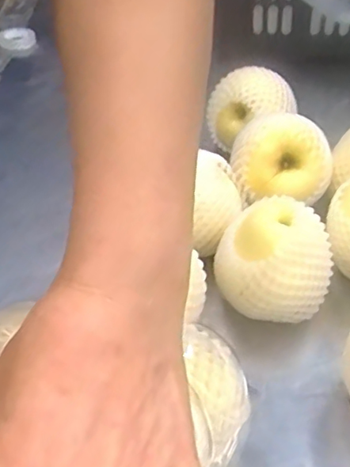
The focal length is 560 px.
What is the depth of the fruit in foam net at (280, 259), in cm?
45.5
